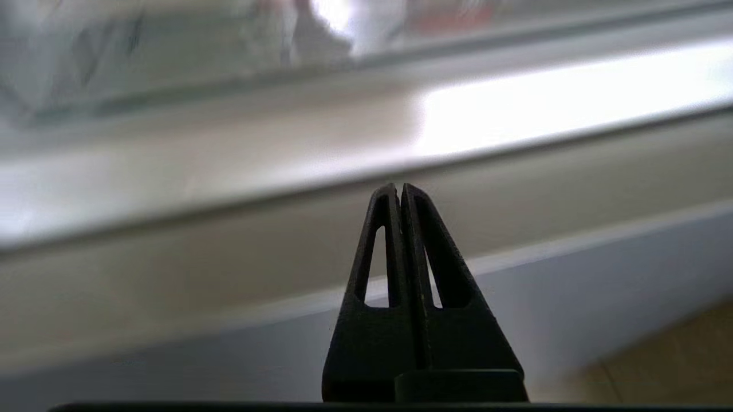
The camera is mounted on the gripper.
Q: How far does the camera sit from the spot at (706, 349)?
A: That's 90.1 cm.
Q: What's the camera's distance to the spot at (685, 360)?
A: Maybe 89.4 cm.
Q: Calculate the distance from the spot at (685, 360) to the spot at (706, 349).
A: I'd say 6.4 cm.
